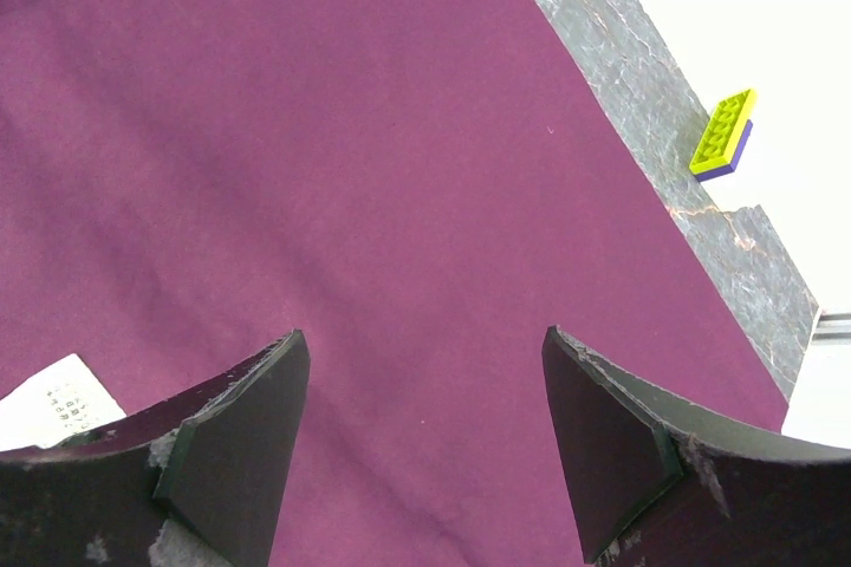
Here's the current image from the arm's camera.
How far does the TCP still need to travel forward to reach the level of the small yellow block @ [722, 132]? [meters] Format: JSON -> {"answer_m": 0.299}
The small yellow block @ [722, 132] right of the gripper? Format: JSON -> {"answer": true}
